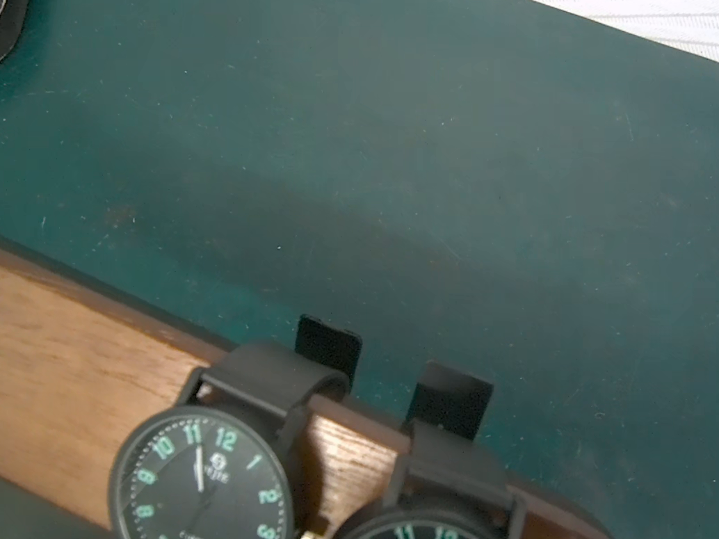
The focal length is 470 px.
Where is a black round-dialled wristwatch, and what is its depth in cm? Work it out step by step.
Location: (207, 501)
Endpoints: (133, 432), (305, 507)
Size in pixels = sqrt((305 - 133)^2 + (507 - 432)^2) = 188 px
True size: about 3.8 cm
Depth = focal length * true size / size in pixels = 470 * 3.8 / 188 = 9.5 cm
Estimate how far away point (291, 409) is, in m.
0.099
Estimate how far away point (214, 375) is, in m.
0.099
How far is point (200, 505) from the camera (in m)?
0.096
